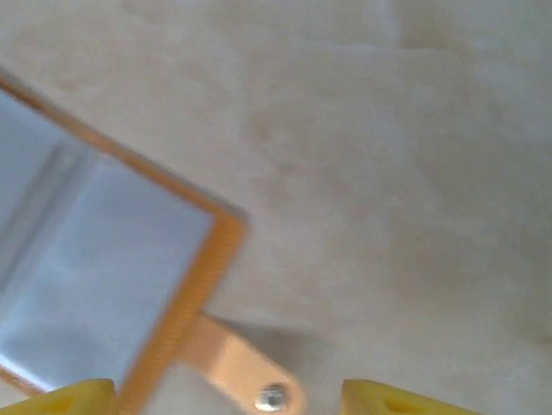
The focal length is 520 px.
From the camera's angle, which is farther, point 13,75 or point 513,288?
point 513,288

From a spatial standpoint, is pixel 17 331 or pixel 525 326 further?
pixel 525 326

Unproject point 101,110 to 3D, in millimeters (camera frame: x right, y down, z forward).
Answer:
(-75, -42, 216)

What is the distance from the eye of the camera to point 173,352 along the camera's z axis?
8.11 inches

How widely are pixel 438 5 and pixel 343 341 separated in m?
0.154

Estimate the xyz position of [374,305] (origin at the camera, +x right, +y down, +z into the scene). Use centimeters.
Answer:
(4.2, 4.2, 22.4)

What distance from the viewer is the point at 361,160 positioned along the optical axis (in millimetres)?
228

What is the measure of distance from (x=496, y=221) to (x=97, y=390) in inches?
7.81

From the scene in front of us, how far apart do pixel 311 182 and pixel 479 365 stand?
0.106 metres

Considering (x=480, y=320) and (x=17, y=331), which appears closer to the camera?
(x=17, y=331)

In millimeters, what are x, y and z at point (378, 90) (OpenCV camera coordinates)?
(45, -51, 231)

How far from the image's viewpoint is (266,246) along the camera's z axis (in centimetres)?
22.0

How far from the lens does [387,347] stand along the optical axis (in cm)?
22.4

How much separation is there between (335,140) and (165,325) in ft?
0.349

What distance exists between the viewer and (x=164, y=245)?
210 mm

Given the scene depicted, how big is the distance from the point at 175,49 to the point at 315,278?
11.6 cm

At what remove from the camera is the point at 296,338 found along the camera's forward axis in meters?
0.219

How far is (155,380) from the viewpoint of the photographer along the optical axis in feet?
0.673

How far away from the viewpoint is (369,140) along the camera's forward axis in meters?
0.229

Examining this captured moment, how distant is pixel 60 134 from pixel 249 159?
81 millimetres

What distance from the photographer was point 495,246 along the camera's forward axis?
233mm
